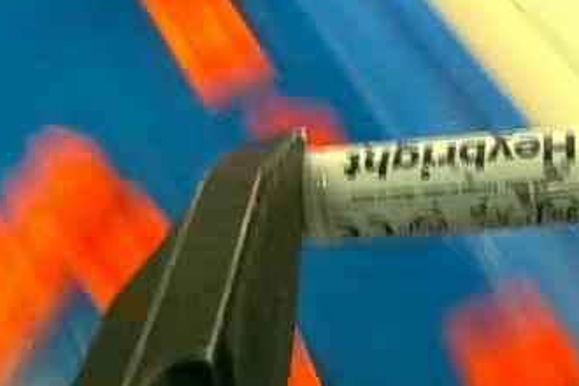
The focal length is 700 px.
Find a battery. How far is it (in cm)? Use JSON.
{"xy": [467, 181], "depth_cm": 9.5}
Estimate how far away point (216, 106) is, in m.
0.25
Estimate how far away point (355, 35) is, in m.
0.27
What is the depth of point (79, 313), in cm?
20.5
